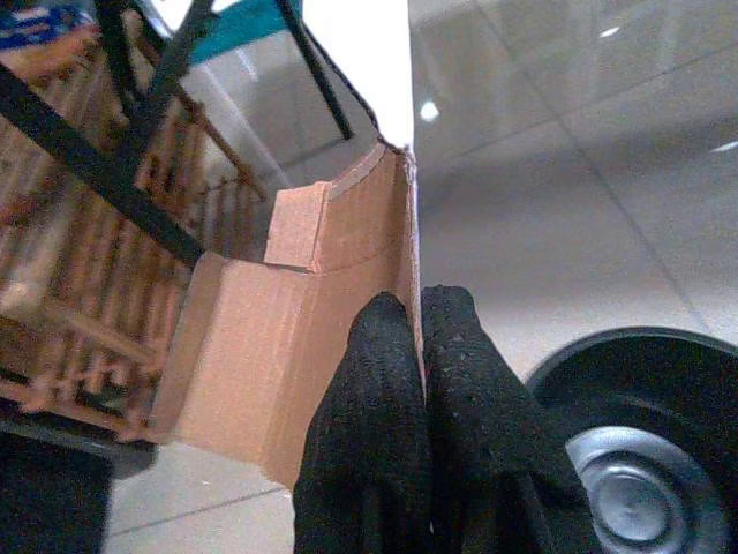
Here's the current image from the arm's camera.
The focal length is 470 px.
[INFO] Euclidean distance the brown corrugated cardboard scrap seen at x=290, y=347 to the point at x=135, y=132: 41.6 centimetres.
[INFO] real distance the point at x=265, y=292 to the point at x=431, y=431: 16.0 centimetres.
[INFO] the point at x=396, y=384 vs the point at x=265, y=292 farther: The point at x=265, y=292.
